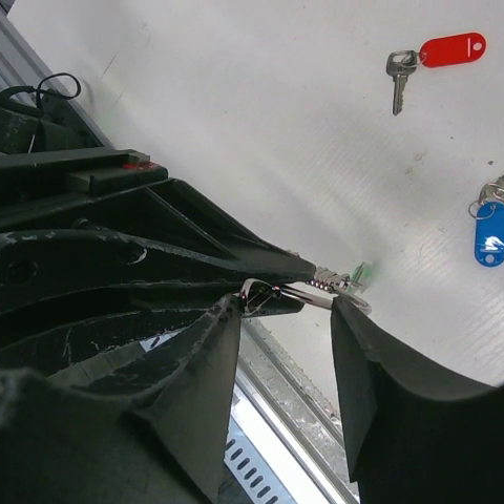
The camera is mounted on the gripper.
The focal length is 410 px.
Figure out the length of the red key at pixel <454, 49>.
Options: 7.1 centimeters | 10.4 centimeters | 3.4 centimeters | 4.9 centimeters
4.9 centimeters
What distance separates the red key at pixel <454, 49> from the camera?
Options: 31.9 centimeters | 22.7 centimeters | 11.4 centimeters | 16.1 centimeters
31.9 centimeters
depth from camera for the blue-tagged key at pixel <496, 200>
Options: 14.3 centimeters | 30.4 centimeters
30.4 centimeters
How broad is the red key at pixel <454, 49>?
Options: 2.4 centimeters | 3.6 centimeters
2.4 centimeters
